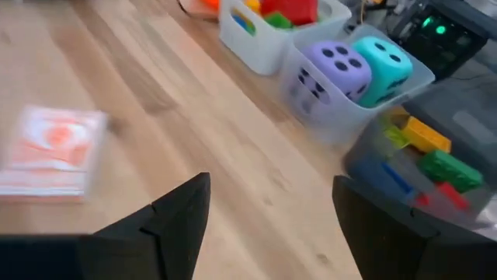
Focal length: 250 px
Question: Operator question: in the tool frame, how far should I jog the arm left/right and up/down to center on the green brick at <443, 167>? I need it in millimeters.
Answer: right 242 mm, down 91 mm

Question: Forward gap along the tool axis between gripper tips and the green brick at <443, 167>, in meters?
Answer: 0.198 m

